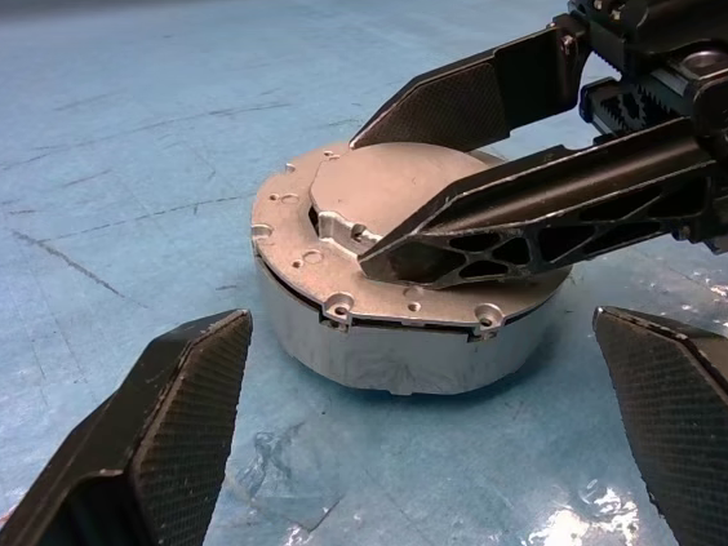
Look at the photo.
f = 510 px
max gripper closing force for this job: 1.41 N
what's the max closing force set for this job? 1.41 N
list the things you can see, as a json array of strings ["round silver metal part", "black two-jaw gripper", "dark textured gripper fingers", "blue surface"]
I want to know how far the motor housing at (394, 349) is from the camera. 12.2 centimetres.
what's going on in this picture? a black two-jaw gripper is closed around the raised top of a round silver metal part on a scuffed blue surface, with two more dark textured fingers at the bottom corners.
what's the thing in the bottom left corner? a black textured gripper finger
